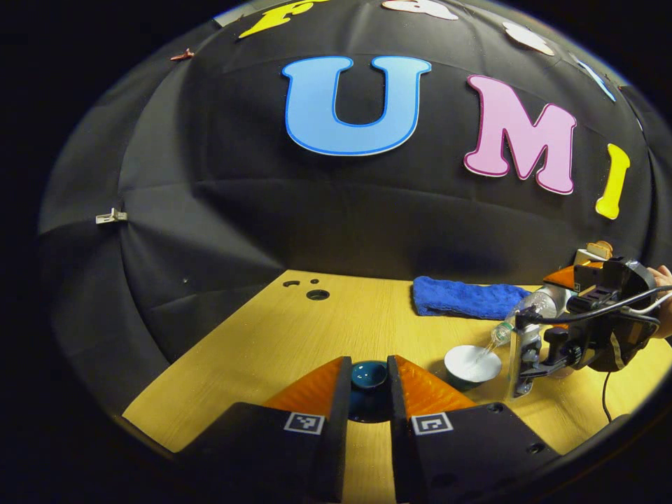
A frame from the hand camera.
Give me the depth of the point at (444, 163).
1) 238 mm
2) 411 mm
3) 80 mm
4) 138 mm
2
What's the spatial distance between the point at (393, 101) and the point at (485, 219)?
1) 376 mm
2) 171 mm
1
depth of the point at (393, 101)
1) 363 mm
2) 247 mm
1
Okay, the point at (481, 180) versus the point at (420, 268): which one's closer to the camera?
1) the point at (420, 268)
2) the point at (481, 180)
2
